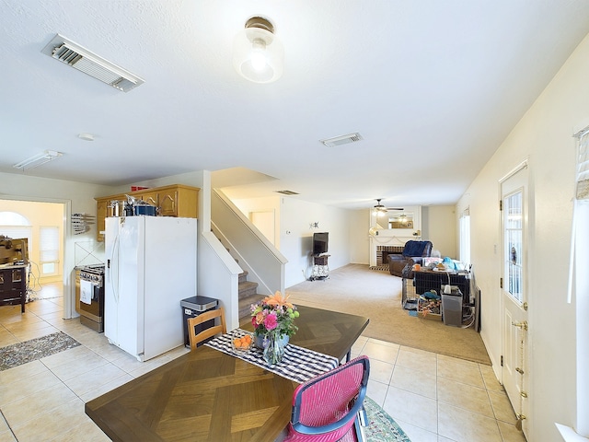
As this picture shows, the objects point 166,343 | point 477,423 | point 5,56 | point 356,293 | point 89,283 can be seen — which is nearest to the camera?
point 5,56

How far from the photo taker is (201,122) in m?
2.01

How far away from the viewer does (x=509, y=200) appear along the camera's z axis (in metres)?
2.27

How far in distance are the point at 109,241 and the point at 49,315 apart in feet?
8.81

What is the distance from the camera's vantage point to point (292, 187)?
5.02m

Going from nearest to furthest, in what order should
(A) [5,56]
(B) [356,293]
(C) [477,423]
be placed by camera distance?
(A) [5,56]
(C) [477,423]
(B) [356,293]

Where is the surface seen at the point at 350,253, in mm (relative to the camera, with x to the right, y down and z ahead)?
(2348, 1378, 10523)

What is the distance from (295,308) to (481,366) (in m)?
2.24

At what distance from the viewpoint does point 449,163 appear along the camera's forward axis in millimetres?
3250

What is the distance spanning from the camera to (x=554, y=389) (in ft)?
4.49

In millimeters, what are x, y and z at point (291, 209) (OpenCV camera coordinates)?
(-88, -313, 6789)

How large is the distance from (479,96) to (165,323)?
387 centimetres

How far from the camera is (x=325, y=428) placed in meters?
1.06

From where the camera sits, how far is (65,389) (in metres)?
2.43

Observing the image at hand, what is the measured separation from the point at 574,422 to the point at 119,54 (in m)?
2.77

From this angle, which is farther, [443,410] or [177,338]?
[177,338]

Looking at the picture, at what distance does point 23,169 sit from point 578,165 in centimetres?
561

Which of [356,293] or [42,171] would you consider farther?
[356,293]

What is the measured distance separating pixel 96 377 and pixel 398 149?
4.02 meters

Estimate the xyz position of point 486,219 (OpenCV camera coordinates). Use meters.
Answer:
(2.43, -0.02, 3.16)

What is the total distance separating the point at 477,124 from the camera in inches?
80.2

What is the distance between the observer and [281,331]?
153cm

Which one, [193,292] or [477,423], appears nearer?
[477,423]
